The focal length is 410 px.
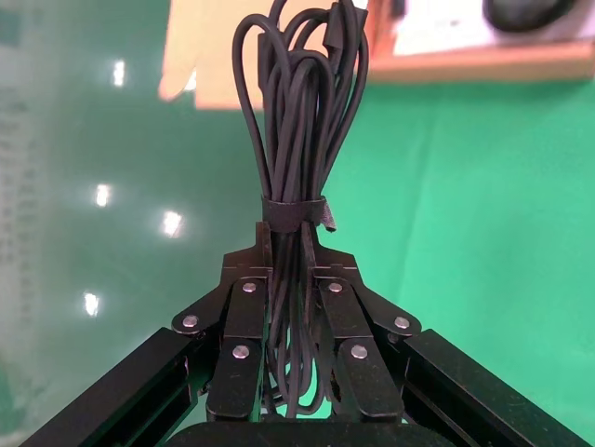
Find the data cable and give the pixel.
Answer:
(297,120)

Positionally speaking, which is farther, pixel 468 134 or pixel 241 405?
pixel 468 134

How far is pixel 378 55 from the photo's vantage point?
0.347 meters

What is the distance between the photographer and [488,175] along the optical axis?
31.8 cm

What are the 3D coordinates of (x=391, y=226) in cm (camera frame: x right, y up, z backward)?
(8.2, -0.3, -36.3)

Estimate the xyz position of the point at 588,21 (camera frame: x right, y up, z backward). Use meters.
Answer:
(0.183, 0.127, -0.272)

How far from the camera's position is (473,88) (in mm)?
321

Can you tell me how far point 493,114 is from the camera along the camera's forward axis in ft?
1.030

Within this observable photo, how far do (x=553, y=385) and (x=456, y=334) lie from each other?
0.070 m

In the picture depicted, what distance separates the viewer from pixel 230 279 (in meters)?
0.128

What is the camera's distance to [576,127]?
28.6 cm

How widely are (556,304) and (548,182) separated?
0.283ft

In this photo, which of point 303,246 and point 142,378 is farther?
point 303,246

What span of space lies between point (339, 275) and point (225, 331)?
47 millimetres

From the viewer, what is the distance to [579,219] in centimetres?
28.8

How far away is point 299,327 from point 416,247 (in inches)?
8.59

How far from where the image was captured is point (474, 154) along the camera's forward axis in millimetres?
323

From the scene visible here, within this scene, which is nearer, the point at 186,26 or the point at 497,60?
the point at 497,60
